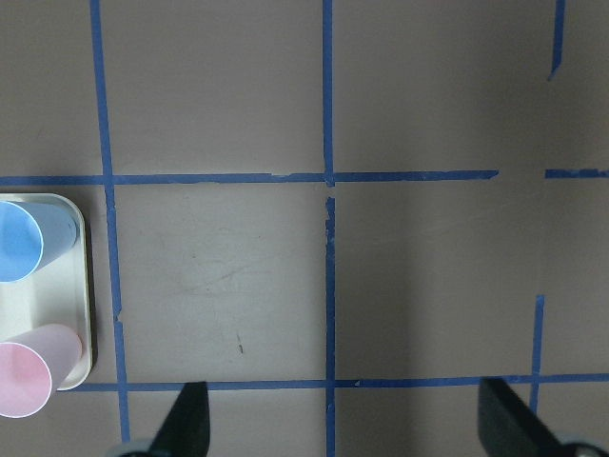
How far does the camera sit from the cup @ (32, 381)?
468mm
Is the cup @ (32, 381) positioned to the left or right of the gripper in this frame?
left
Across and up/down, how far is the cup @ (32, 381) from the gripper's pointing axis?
307mm left, 137mm down
